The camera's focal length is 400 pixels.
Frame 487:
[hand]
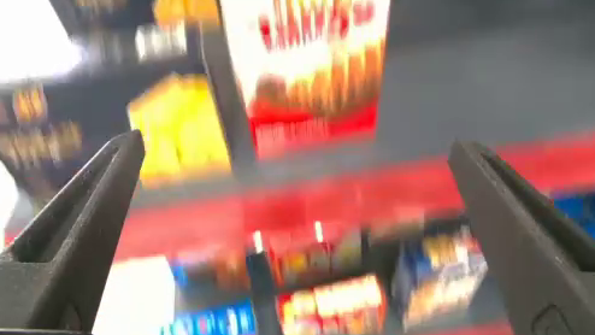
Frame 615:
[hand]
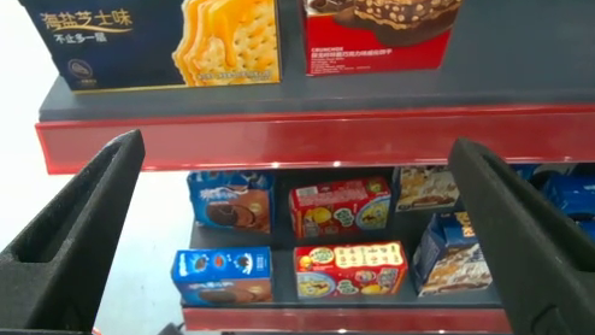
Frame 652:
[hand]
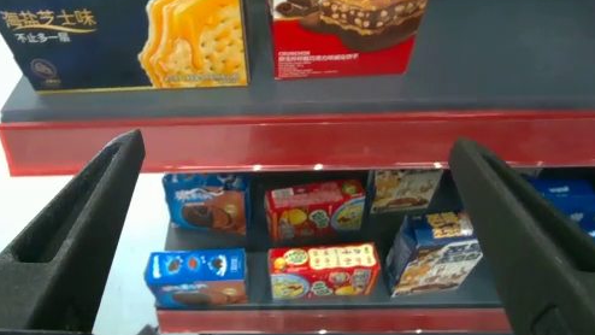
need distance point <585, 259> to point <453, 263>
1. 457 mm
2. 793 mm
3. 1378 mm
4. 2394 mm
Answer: 1.
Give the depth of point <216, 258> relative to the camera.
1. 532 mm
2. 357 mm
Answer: 1.
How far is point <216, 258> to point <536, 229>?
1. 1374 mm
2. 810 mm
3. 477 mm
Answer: 3.
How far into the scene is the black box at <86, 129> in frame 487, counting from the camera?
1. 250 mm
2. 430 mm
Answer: 1.
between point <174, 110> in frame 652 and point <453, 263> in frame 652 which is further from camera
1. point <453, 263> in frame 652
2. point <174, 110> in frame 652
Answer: 1.
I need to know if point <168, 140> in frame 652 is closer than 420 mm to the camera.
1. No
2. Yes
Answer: 2.
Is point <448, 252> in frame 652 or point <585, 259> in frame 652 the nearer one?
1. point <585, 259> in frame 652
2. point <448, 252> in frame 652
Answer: 1.
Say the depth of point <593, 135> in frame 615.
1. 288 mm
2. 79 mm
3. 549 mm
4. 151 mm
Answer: 1.
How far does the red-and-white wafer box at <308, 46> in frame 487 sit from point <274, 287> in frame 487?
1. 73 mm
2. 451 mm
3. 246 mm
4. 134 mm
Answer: 2.
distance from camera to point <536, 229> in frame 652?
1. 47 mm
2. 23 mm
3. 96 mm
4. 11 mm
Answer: 3.
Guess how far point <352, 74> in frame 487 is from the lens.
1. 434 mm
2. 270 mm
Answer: 2.
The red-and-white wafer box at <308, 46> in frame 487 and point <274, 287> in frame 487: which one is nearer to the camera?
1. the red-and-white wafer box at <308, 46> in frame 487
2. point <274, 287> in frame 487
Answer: 1.
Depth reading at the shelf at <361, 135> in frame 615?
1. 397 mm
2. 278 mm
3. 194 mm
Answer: 2.
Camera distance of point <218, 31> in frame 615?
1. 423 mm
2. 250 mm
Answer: 2.
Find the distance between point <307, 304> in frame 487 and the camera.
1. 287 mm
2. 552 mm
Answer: 2.
